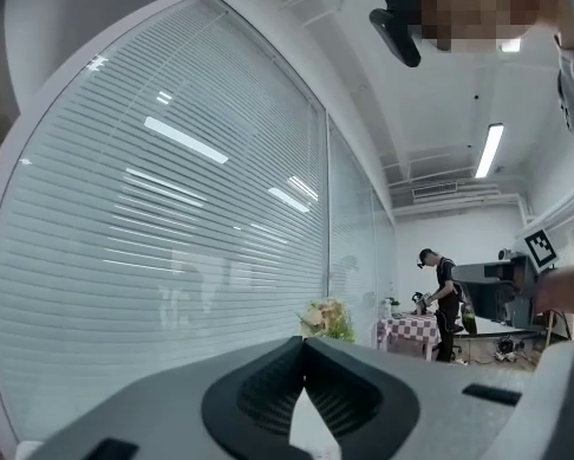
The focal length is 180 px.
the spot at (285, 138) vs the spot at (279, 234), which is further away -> The spot at (285, 138)
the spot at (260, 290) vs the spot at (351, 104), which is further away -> The spot at (351, 104)
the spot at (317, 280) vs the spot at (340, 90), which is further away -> The spot at (340, 90)
